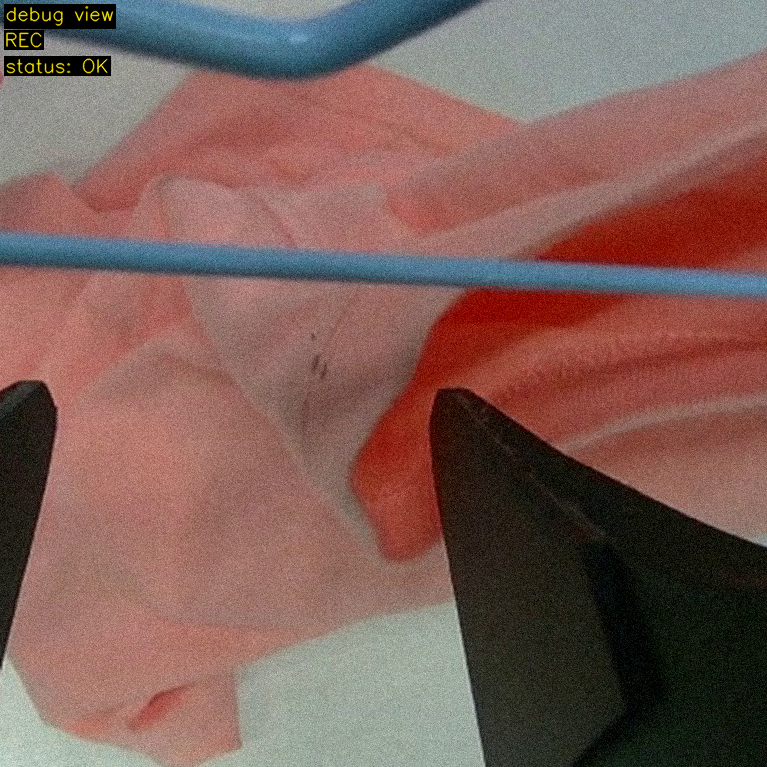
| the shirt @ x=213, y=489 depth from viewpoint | 26.9 centimeters. |
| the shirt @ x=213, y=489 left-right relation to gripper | Left. |
